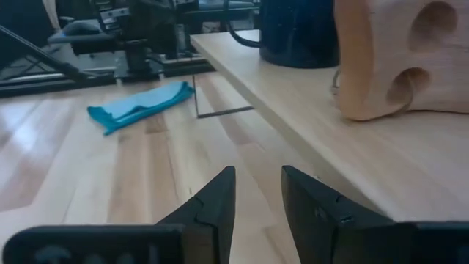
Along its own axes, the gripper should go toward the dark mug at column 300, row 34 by 4.7 centimetres right and 6.4 centimetres up.
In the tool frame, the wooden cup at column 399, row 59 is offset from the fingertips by 7.6 centimetres right, 4.9 centimetres up and 3.6 centimetres forward.
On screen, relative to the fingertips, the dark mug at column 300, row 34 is higher.
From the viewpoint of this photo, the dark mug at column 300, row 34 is 21.0 centimetres away.
